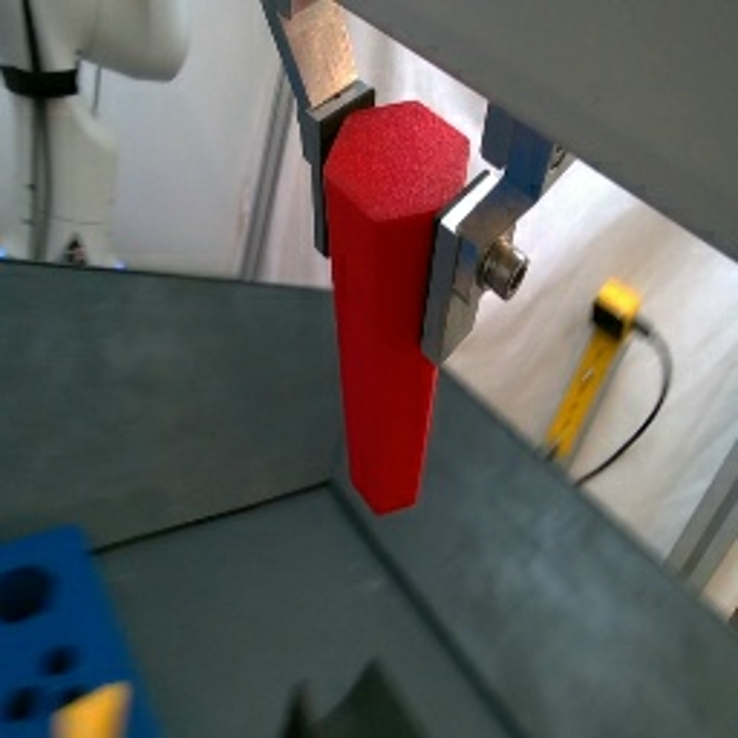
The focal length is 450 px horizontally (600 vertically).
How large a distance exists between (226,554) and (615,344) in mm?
490

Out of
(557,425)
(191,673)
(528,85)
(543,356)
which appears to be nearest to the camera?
(528,85)

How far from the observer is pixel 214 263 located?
1106 mm

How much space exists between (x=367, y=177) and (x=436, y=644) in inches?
18.40

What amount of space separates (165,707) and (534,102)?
40.4 cm

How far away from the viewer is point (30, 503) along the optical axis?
389 mm

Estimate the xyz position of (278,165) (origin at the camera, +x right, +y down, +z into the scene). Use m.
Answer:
(-0.188, -0.354, 1.030)

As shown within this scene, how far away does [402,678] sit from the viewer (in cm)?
45.0

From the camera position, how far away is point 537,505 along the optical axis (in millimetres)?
536

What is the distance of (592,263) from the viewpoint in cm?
60.2

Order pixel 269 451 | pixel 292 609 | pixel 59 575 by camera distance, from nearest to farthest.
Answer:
pixel 59 575
pixel 292 609
pixel 269 451

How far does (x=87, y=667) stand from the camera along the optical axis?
0.302 metres

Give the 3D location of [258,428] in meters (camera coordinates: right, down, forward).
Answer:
(-0.126, 0.052, 0.556)

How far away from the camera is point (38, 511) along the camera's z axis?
392mm

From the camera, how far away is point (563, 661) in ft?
1.509

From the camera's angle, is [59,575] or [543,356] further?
[543,356]

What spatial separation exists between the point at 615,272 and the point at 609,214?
0.189 feet

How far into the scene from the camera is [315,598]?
48.3 cm

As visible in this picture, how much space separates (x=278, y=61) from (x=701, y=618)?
105.7 centimetres

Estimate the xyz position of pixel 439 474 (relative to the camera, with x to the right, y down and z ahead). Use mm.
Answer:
(103, 99, 585)

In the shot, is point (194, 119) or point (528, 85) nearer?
point (528, 85)

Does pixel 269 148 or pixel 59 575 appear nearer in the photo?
pixel 59 575

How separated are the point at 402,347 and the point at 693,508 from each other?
56.1 cm
